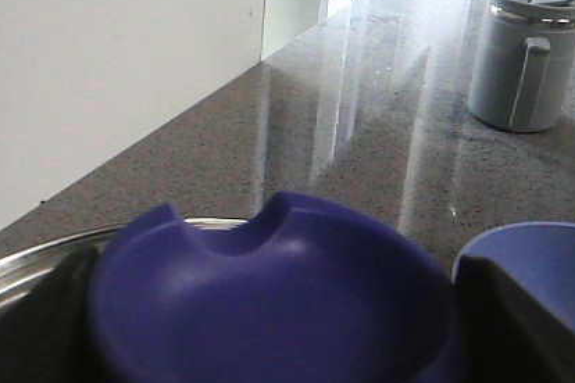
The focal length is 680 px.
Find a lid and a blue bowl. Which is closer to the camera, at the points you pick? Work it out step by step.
Lid: pixel (528, 2), depth ~ 64.9 cm
Blue bowl: pixel (293, 336), depth ~ 10.1 cm
Comparison: 10.1 < 64.9
Closer to the camera: blue bowl
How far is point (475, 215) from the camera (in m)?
0.514
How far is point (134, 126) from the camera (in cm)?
56.3
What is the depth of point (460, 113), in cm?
68.6
